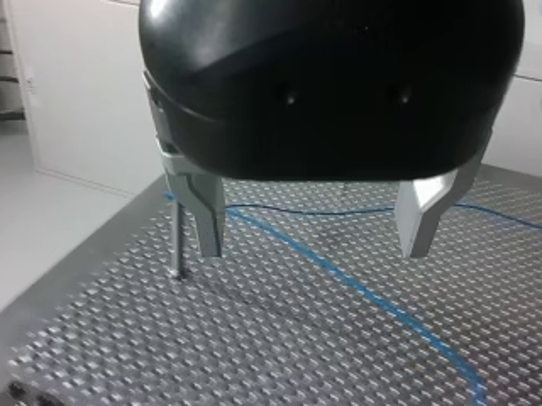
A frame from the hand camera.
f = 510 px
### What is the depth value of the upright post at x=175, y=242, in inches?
About 22.1 in.

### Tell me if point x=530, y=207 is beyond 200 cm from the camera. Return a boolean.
false

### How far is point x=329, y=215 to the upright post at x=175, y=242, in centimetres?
Somewhere around 24.4 cm.

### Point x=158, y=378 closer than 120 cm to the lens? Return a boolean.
true

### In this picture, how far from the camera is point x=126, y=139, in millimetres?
Point x=126, y=139 sits about 1742 mm away.

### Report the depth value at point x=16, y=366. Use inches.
Estimated at 18.4 in.

